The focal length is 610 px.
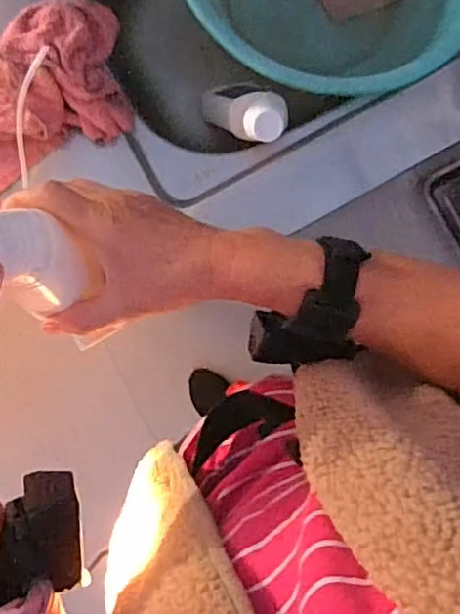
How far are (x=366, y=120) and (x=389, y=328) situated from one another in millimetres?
344

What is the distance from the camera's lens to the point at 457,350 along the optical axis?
1.218 ft

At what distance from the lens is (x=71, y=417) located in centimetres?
134.8

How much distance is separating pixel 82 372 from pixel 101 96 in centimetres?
87.1

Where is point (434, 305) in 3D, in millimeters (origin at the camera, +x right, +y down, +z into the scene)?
(121, -3, 372)

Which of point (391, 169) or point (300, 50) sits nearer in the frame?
point (391, 169)

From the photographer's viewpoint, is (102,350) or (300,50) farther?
(102,350)

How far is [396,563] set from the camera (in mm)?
226

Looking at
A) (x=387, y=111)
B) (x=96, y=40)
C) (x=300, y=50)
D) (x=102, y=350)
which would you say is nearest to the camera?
(x=96, y=40)

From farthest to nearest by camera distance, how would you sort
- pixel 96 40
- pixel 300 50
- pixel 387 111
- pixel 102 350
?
pixel 102 350 → pixel 300 50 → pixel 387 111 → pixel 96 40

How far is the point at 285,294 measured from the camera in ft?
1.204

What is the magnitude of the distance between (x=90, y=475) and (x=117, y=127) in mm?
957

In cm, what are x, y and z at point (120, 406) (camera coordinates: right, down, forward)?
(-25.2, 21.8, 138.1)

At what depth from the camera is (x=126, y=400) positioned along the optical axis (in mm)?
1384

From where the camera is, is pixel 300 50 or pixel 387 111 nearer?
pixel 387 111

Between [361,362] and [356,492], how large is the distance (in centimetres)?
16.4

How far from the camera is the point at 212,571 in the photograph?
0.301m

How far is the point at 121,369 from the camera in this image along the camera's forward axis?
137.5 centimetres

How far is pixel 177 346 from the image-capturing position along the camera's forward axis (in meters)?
1.389

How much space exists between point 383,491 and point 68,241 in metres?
0.220

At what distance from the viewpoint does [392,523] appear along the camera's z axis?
23.7cm

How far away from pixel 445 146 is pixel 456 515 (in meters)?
0.484

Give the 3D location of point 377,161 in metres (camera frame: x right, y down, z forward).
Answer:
(0.153, -0.155, 0.640)
